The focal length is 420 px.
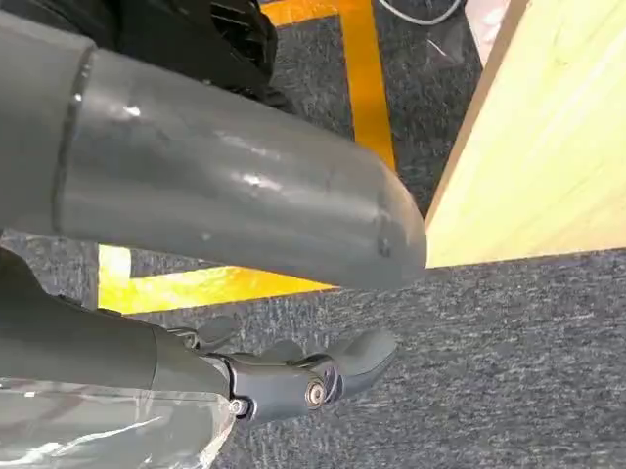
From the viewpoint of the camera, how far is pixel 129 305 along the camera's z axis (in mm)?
730

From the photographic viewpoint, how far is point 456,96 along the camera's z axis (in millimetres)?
781

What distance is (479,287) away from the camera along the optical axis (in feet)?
2.236

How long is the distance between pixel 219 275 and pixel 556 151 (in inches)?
21.40

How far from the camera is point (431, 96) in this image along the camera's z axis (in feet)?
2.572

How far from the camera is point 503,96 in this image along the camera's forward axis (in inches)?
10.09

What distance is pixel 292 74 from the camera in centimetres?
81.9

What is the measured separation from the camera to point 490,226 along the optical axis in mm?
508

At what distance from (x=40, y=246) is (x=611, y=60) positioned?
0.873 meters

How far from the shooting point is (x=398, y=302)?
0.689 metres

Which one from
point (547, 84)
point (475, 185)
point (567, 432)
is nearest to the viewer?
point (547, 84)

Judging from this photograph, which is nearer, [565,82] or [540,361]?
[565,82]

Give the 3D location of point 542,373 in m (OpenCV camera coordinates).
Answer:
(0.336, 0.206, 0.641)

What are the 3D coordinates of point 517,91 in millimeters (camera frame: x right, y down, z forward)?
(119, -84, 254)

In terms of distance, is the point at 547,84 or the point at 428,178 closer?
the point at 547,84

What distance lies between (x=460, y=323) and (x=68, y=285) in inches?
26.92

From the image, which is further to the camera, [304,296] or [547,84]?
[304,296]

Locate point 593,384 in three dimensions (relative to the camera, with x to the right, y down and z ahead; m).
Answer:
(0.404, 0.218, 0.633)

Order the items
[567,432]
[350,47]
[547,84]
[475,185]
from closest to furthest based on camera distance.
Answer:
[547,84]
[475,185]
[567,432]
[350,47]

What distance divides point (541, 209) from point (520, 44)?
29.6cm

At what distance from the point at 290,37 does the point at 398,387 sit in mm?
678

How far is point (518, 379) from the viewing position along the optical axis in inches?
25.26

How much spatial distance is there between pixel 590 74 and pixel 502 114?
48mm
